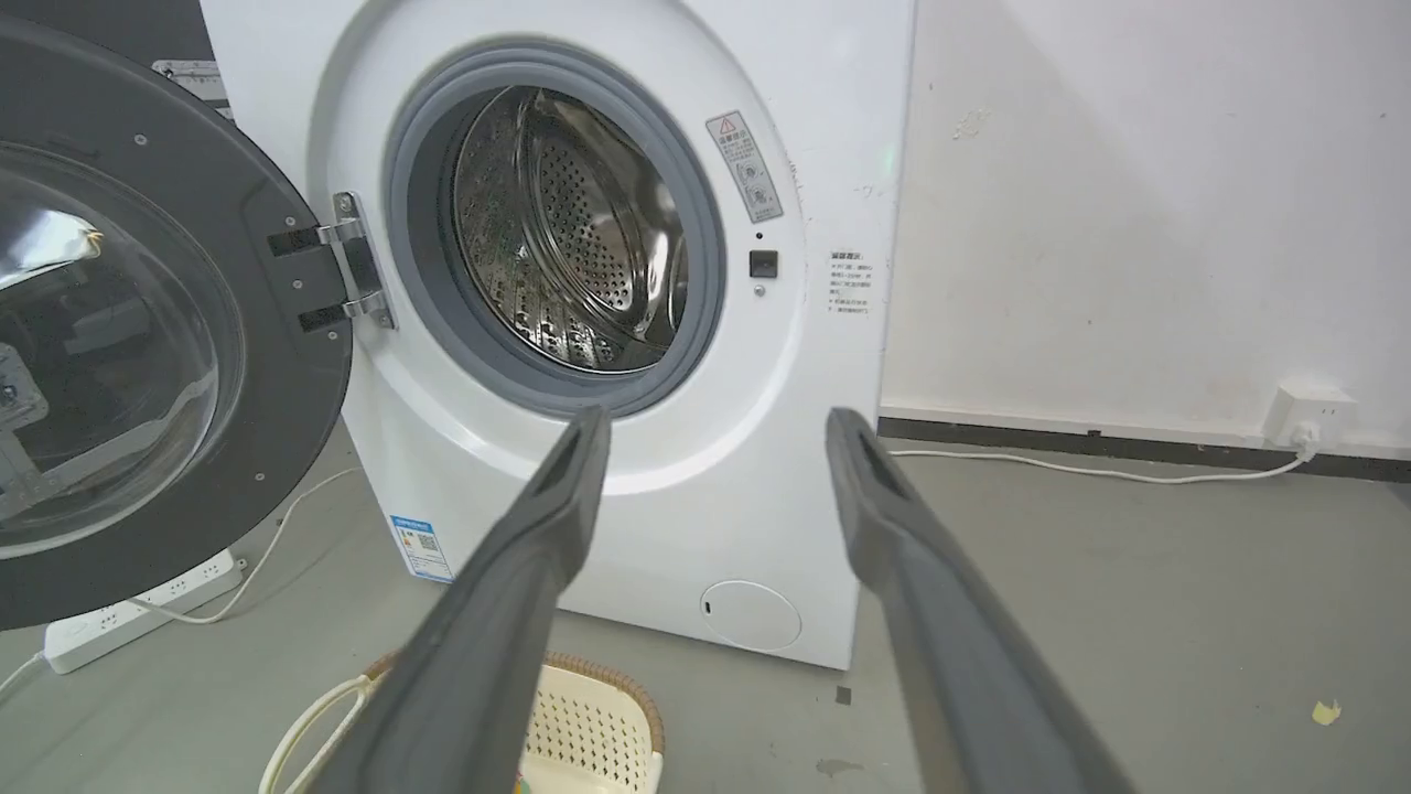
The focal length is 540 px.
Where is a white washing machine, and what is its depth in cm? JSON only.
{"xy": [595, 174], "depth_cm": 80.7}
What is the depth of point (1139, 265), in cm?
79.0
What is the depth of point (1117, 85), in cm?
69.9
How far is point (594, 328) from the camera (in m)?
0.87
